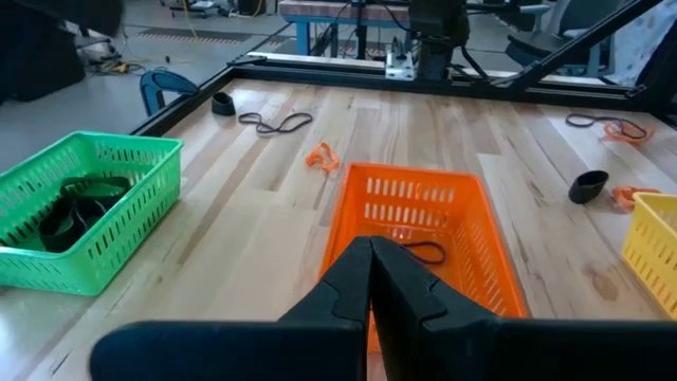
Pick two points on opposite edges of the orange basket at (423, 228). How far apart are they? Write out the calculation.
Real size ≈ 11.3 cm
Edge pixels: (334, 211), (504, 248)
Apparent size = sqrt((504 - 334)^2 + (248 - 211)^2) = 174 px
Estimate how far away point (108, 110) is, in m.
2.641
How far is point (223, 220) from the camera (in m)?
0.315
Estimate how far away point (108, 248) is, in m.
0.243
